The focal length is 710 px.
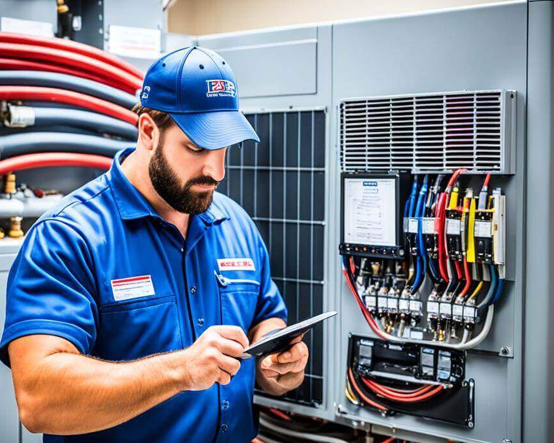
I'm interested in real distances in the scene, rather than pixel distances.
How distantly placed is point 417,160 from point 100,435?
43.1 inches

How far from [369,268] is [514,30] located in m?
0.75

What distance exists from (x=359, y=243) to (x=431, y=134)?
375 millimetres

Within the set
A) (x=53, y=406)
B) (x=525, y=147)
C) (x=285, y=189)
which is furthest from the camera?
(x=285, y=189)

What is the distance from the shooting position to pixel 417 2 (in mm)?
2994

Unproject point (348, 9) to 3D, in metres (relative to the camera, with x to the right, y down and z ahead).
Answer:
(0.33, -0.97, 3.26)

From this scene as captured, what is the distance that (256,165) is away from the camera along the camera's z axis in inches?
90.8

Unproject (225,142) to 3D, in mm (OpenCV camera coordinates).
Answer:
(-103, -157, 1403)

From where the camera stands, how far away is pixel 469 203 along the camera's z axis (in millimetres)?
1860

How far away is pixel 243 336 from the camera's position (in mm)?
1300

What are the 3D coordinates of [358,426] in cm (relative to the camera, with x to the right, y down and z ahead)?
(25, 62, 214)

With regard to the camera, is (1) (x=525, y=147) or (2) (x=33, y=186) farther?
(2) (x=33, y=186)

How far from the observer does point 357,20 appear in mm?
2094

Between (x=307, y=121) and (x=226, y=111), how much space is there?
29.5 inches

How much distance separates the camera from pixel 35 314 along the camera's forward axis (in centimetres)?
127

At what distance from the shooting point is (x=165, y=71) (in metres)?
1.44

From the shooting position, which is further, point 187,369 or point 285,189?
point 285,189

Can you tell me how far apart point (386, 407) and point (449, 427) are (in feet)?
0.61

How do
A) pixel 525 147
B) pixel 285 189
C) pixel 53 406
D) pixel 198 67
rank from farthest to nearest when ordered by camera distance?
pixel 285 189
pixel 525 147
pixel 198 67
pixel 53 406

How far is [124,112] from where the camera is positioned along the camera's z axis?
2.31 m

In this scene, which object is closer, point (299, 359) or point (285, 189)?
point (299, 359)

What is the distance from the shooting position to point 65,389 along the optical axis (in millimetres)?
1216

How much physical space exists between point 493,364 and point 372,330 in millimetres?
364
